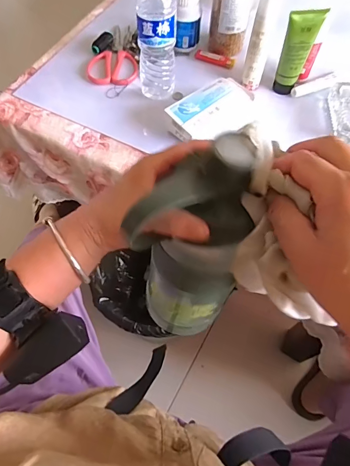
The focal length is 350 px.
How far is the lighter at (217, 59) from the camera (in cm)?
70.0
